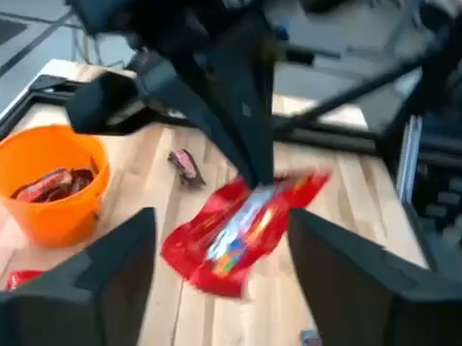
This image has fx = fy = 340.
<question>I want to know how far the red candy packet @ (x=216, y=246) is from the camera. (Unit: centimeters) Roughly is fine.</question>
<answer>roughly 17 centimeters</answer>
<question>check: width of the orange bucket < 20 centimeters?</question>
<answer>yes</answer>
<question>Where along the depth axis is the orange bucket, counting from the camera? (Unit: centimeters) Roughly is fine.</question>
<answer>roughly 48 centimeters</answer>
